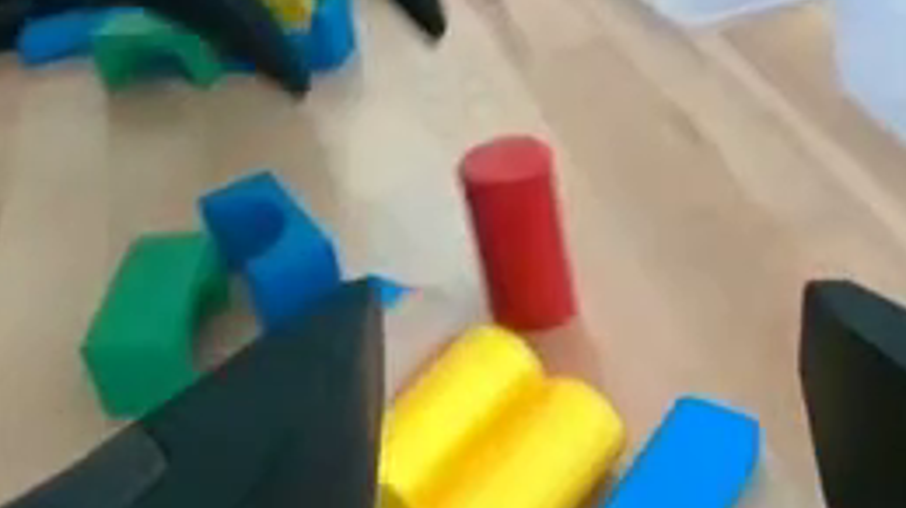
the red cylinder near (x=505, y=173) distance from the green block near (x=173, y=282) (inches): 4.8
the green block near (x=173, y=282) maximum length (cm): 6.6
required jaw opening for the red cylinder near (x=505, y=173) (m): 0.026
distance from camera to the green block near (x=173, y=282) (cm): 38.1
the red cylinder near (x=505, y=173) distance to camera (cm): 34.5
